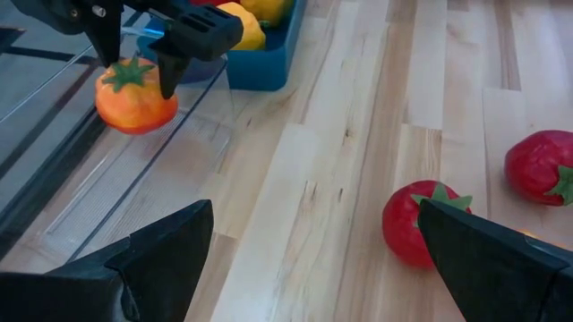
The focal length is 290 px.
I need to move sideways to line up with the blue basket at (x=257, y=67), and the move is 1.9 in to the left.
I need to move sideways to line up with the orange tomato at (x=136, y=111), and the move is 6.1 in to the left.
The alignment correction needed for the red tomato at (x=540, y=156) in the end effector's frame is 7.8 in to the right and 0.8 in down.
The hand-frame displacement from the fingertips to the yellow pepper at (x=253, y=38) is 2.2 in to the left, 3.1 in up and 11.5 in forward.
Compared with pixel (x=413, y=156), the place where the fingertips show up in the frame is lower.
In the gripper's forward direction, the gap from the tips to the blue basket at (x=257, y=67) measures 10.3 in.
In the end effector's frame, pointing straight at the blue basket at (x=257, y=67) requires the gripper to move up.
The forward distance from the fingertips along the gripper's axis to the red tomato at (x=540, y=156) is 5.1 in.
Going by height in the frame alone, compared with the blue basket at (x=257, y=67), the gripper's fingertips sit lower.
